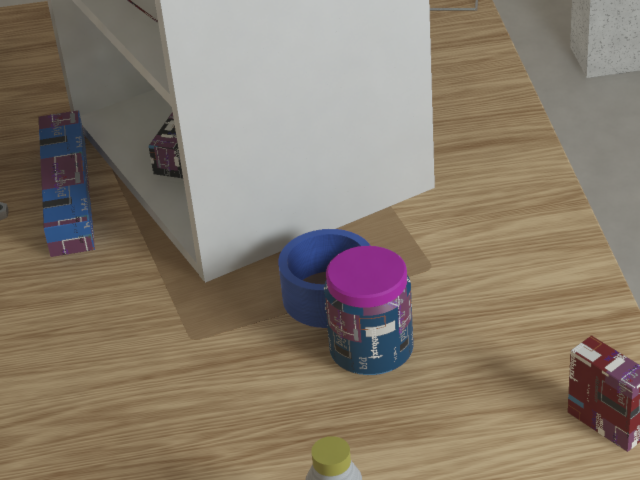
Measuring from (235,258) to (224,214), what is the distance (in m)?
0.059

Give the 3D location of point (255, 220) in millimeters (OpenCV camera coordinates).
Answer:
(-64, -19, 1482)

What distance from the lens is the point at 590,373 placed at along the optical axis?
4.141 ft

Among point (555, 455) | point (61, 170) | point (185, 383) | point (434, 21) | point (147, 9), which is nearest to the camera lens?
point (555, 455)

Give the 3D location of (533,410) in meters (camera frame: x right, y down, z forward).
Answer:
(0.190, 0.152, 1.322)

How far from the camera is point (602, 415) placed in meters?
1.277

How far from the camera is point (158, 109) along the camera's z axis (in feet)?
5.639

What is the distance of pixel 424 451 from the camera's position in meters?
1.293

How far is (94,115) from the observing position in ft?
5.638

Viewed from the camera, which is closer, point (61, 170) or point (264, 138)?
point (264, 138)

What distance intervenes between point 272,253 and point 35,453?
13.10 inches

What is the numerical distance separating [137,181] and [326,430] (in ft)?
1.392

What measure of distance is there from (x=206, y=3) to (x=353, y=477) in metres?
0.444

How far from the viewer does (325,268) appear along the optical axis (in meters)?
1.489

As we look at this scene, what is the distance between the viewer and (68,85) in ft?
5.550

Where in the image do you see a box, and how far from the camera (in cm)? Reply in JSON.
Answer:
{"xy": [65, 184], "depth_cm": 157.4}

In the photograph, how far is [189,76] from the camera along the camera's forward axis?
1.348m

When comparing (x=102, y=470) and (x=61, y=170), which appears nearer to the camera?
(x=102, y=470)
